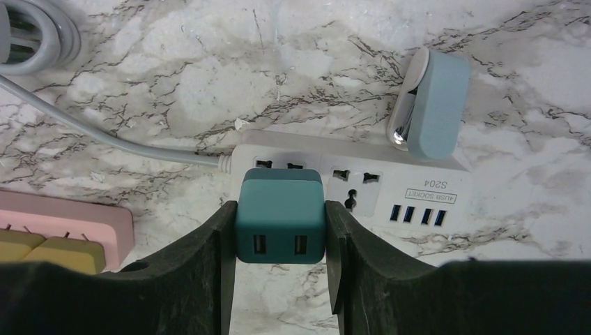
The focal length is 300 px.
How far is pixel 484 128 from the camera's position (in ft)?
0.692

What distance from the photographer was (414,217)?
0.205 meters

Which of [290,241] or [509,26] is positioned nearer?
[290,241]

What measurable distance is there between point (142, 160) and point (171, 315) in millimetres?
192

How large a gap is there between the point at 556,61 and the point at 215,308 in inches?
9.62

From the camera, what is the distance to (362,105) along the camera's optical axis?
0.679 ft

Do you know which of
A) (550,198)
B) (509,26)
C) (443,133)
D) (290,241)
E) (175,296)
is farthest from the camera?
(550,198)

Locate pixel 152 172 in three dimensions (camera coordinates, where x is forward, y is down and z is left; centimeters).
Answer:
(23.1, 0.2, 11.1)

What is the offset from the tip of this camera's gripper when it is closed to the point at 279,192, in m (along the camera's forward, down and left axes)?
(-0.007, -0.007, 0.002)

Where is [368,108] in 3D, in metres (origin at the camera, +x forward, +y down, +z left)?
(0.208, -0.042, -0.049)

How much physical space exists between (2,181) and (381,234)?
306 mm

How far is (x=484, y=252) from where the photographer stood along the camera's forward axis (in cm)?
25.1

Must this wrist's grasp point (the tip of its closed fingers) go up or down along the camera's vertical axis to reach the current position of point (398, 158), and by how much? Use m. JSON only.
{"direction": "up", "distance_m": 0.025}

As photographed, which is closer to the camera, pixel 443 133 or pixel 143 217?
pixel 443 133

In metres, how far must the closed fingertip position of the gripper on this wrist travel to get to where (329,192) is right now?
0.057

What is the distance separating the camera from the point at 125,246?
0.782ft

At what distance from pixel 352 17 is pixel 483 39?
84mm

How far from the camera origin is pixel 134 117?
21.4 cm

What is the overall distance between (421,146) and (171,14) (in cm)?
17.2

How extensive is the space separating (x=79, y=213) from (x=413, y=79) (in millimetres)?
254

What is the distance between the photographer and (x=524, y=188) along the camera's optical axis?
8.97 inches

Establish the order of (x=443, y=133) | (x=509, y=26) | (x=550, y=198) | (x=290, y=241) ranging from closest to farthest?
(x=290, y=241), (x=443, y=133), (x=509, y=26), (x=550, y=198)

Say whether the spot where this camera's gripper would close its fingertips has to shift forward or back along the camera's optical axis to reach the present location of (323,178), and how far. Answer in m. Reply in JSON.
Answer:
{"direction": "forward", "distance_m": 0.046}

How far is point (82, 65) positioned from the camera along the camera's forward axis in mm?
202

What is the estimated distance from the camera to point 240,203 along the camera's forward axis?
0.137m

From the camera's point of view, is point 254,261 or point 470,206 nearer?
point 254,261

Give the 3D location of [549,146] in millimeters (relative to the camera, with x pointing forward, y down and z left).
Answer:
(215, -17, -181)
